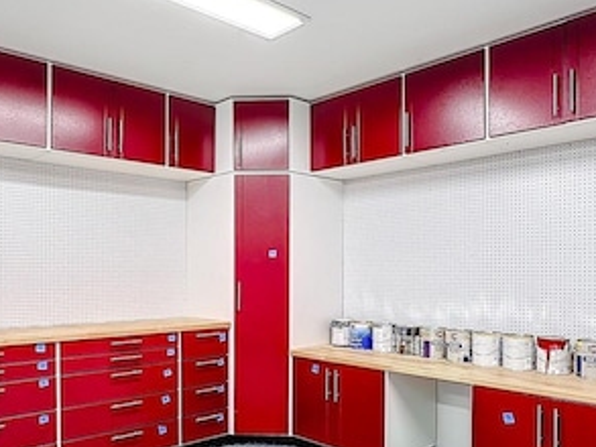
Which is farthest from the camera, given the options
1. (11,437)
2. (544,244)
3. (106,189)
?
(106,189)

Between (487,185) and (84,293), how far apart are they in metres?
3.04

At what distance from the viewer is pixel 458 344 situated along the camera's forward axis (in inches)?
150

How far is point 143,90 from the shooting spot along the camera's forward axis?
4244 mm

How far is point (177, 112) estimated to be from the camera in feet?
14.6

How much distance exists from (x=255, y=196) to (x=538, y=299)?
2.17 meters

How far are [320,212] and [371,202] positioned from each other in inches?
16.4

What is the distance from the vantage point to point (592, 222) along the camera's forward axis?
11.4ft

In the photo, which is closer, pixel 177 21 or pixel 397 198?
pixel 177 21

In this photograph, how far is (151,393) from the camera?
12.5ft

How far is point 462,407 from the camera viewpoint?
393 centimetres

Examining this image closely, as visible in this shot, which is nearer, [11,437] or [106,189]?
[11,437]

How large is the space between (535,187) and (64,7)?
2.97m

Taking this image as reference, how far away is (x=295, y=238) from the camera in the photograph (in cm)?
449

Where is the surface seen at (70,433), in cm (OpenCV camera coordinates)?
(-144, 133, 338)

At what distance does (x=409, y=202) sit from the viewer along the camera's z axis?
4407 millimetres

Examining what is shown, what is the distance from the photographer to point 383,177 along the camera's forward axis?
4623 millimetres

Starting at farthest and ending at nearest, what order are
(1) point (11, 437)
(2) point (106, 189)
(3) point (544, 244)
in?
(2) point (106, 189) → (3) point (544, 244) → (1) point (11, 437)

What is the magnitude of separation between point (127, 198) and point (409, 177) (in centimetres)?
224

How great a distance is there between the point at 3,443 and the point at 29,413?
0.21 m

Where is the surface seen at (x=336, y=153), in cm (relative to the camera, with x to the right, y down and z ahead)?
(28, -52, 444)

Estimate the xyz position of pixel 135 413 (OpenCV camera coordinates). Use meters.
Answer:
(-1.12, 1.31, 3.72)

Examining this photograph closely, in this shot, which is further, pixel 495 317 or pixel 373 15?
pixel 495 317
